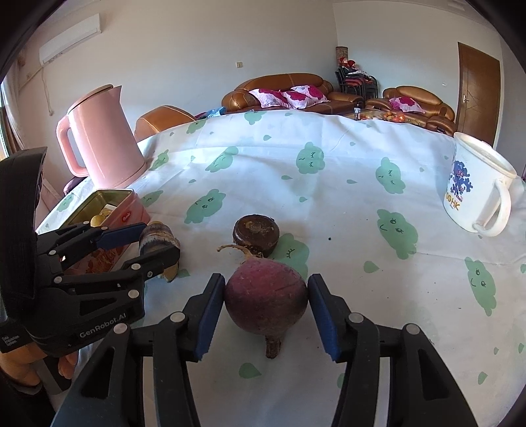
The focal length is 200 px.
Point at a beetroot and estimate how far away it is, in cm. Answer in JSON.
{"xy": [265, 294], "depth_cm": 9.8}
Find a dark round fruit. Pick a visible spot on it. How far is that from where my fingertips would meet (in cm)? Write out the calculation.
Where the fingertips would meet: at (267, 281), depth ≈ 12.9 cm
Dark round fruit: at (256, 233), depth ≈ 16.8 cm
Ahead = object depth - fingertip depth = 16.8 - 12.9 = 3.9 cm
Right of the fingertips ≈ -0.8 cm
Down from the fingertips ≈ -3.1 cm
Straight-line distance = sqrt(ahead^2 + right^2 + down^2) = sqrt(3.9^2 + (-0.8)^2 + (-3.1)^2) = 5.0 cm
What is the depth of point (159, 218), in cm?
23.9
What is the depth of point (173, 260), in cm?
15.9
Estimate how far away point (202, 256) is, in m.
0.183
